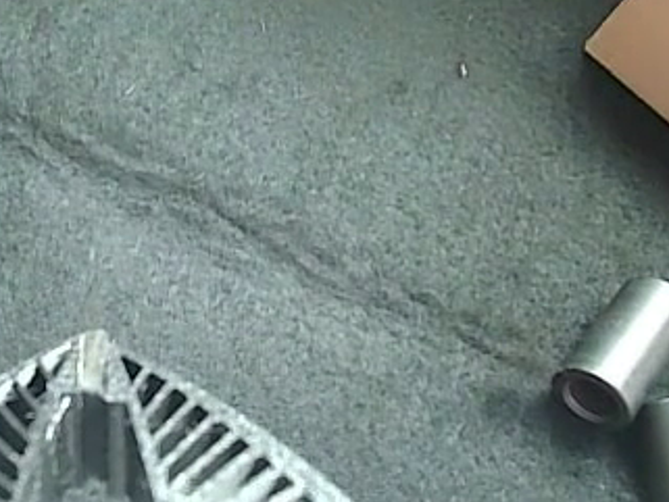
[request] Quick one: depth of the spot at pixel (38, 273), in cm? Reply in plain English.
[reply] Roughly 25.6 centimeters from the viewpoint.
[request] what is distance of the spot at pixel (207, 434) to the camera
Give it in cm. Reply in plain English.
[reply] Estimated at 11.0 centimeters.
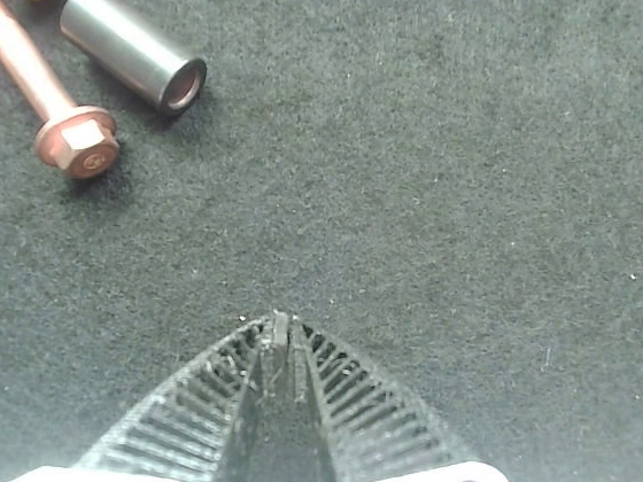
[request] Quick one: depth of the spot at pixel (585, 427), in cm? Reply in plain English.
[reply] Roughly 13.4 centimeters from the viewpoint.
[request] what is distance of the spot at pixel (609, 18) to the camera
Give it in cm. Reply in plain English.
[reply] Estimated at 14.8 centimeters.
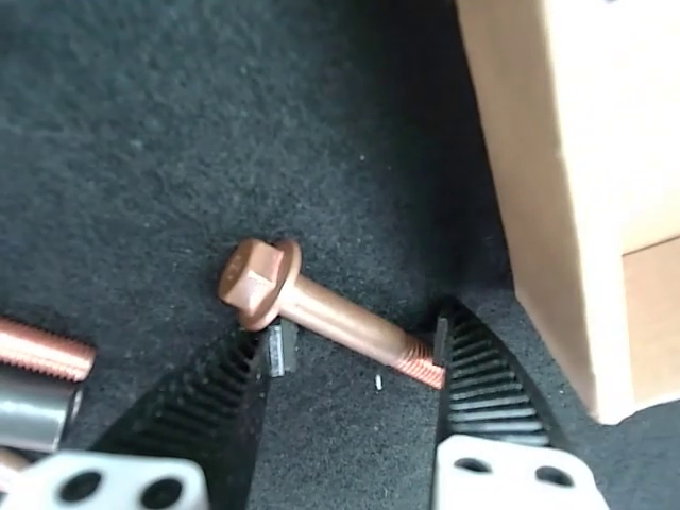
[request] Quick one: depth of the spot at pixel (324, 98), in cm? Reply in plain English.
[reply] Roughly 10.4 centimeters from the viewpoint.
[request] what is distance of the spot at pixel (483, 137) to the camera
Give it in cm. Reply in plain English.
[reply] Estimated at 10.8 centimeters.
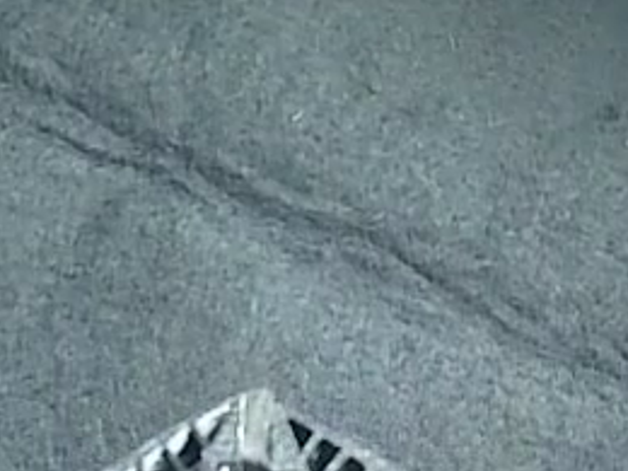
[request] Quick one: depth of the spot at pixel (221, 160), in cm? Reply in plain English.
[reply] Roughly 29.2 centimeters from the viewpoint.
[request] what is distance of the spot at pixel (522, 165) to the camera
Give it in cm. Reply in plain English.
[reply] Estimated at 30.3 centimeters.
